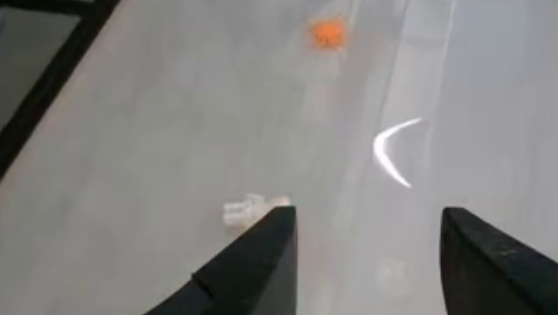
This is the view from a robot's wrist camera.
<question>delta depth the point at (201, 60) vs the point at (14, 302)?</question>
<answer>83 millimetres.</answer>
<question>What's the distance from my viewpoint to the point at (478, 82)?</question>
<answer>325 millimetres.</answer>
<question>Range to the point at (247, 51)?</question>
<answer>368 millimetres.</answer>
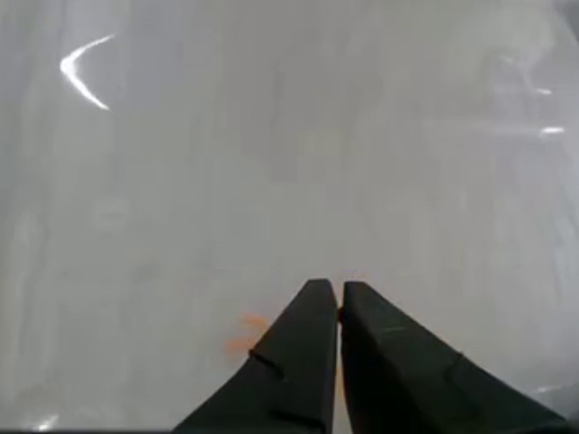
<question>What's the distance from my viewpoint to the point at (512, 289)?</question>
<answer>183 millimetres.</answer>
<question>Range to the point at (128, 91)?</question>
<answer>183 millimetres.</answer>
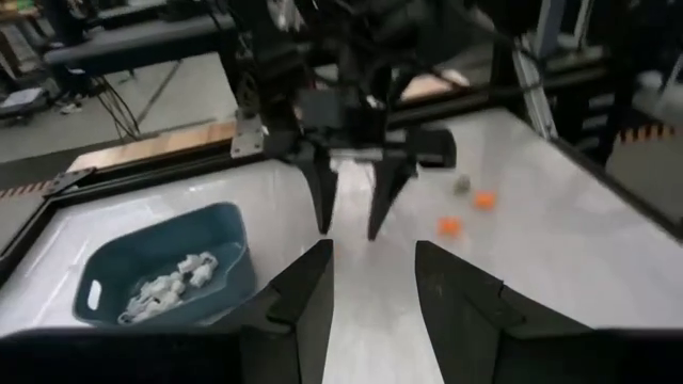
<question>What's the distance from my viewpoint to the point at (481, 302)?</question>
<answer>67 millimetres.</answer>
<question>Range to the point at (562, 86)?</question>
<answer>539 millimetres.</answer>
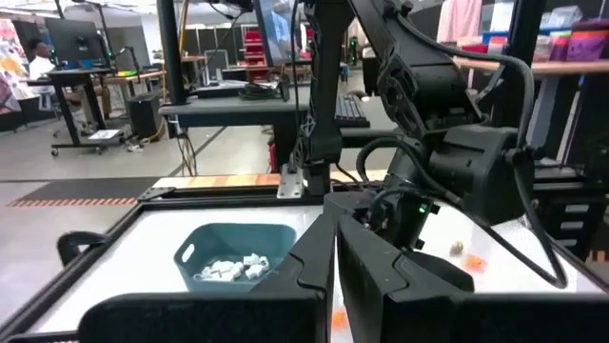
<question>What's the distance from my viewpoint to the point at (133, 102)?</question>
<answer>3618 millimetres.</answer>
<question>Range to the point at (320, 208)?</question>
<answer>608 millimetres.</answer>
